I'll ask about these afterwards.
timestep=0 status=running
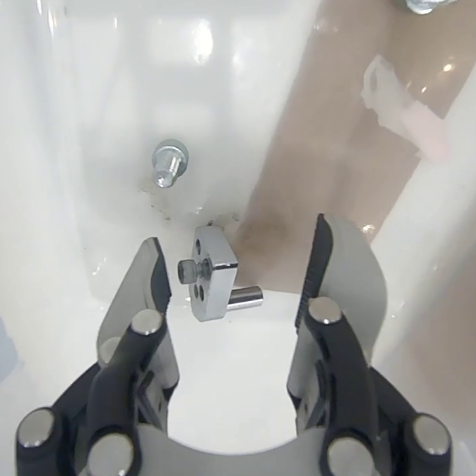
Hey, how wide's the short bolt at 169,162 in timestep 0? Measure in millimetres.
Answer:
13
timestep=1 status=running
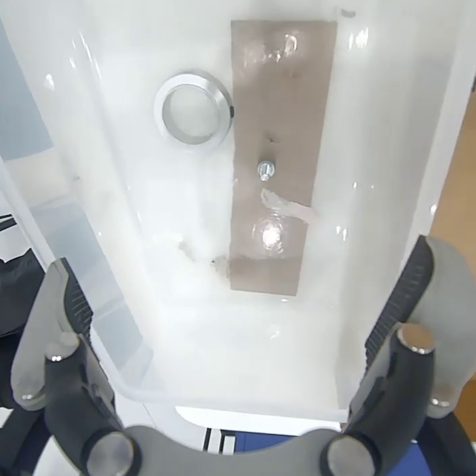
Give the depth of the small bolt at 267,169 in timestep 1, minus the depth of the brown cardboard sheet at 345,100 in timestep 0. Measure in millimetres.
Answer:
115
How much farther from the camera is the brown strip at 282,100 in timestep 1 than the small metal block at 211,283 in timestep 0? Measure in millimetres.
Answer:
80
